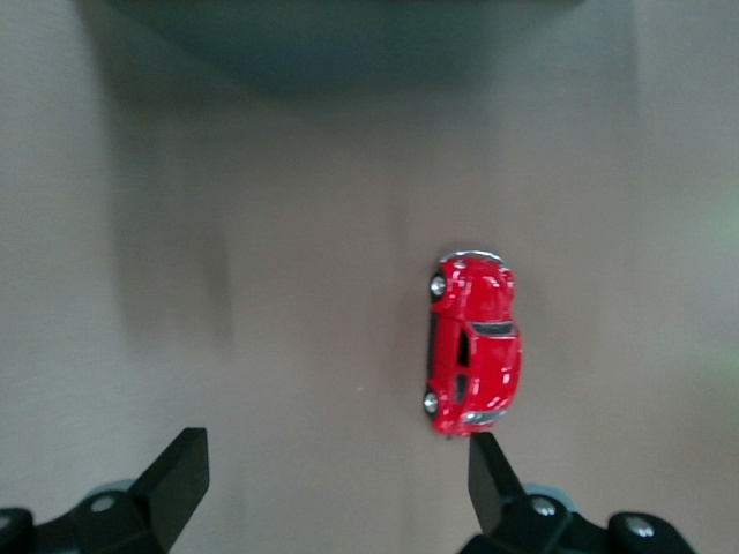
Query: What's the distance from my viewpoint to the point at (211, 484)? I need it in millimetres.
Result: 207
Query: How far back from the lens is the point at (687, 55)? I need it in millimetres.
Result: 268
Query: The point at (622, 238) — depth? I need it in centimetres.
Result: 26.7
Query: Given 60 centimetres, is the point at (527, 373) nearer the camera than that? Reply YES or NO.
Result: YES.
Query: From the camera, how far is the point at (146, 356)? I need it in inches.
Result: 7.6
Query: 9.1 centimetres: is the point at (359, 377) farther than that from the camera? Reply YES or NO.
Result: YES.
